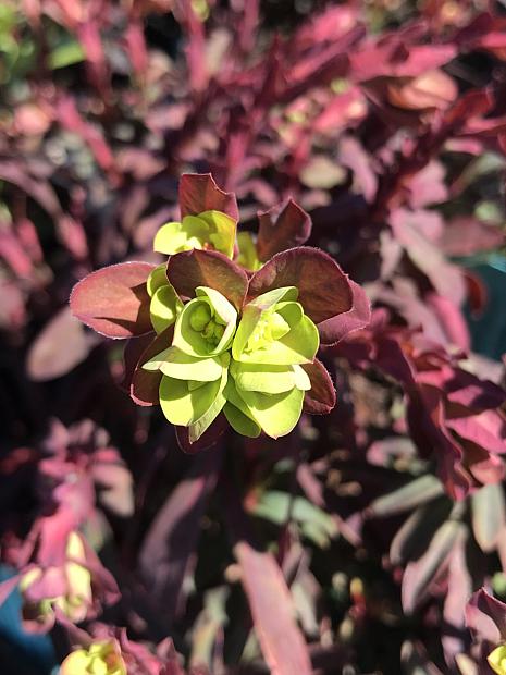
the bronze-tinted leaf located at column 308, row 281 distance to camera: 21.0 cm
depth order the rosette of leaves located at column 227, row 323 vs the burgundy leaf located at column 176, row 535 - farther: The burgundy leaf
